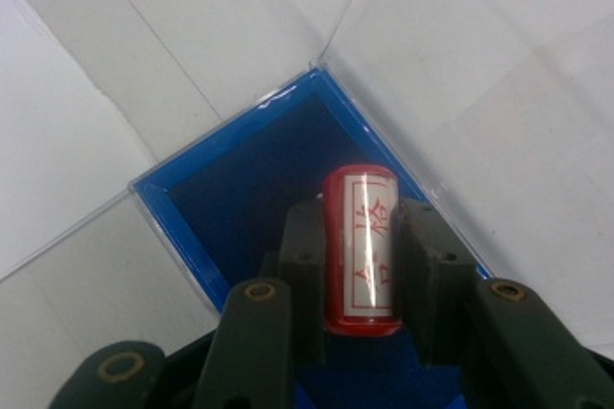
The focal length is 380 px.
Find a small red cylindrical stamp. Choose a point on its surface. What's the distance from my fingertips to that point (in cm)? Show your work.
Where the fingertips would meet: at (355, 232), depth ≈ 11.2 cm
Small red cylindrical stamp: at (360, 190), depth ≈ 9.2 cm
Forward = object depth - fingertip depth = 9.2 - 11.2 = -2.0 cm
Right of the fingertips ≈ 0.0 cm
Down from the fingertips ≈ -1.1 cm
Straight-line distance = sqrt(forward^2 + right^2 + down^2) = sqrt((-2.0)^2 + 0.0^2 + (-1.1)^2) = 2.3 cm
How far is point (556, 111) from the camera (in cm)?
16.9
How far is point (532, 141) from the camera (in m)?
0.165
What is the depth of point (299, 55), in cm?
16.6
